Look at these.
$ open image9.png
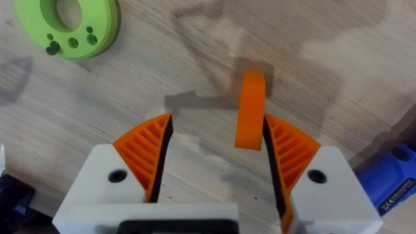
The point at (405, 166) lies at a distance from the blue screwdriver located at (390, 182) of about 2.1 cm.
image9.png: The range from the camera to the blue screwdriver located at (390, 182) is 23.6 cm.
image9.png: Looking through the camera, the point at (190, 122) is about 27.1 cm away.
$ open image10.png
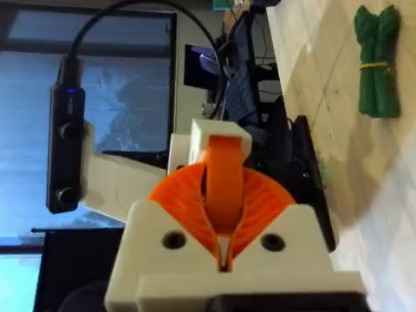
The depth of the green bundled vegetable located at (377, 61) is 26.6 cm.
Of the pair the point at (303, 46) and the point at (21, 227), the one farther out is the point at (21, 227).
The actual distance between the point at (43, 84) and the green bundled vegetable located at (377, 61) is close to 235.1 cm.
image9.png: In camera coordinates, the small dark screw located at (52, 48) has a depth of 21.8 cm.
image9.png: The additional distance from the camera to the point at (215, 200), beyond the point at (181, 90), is 5.6 cm.
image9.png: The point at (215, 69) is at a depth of 24.5 cm.
